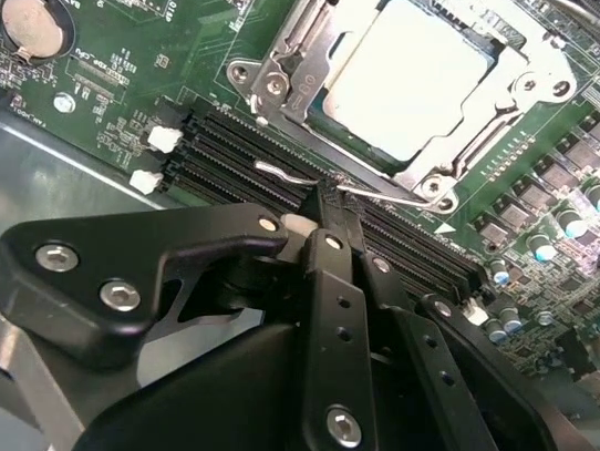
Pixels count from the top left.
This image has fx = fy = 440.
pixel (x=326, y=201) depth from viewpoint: 5.7 inches.
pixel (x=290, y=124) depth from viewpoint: 6.4 inches.
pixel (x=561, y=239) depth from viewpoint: 7.2 inches.
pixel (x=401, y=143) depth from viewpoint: 6.1 inches.
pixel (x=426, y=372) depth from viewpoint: 3.2 inches.
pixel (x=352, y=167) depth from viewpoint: 6.7 inches.
